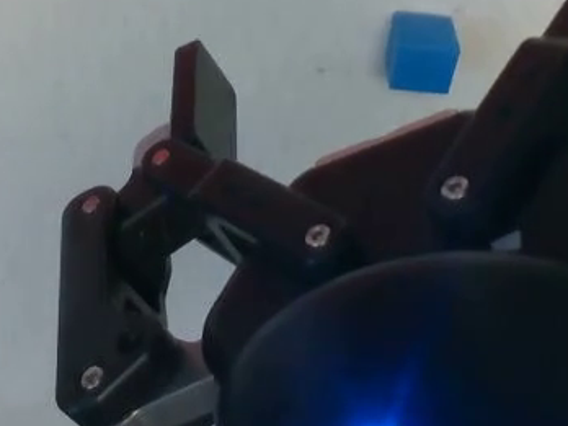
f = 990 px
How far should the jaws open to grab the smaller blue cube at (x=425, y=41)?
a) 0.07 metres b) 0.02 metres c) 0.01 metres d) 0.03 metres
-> d
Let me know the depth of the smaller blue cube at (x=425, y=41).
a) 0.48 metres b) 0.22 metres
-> a
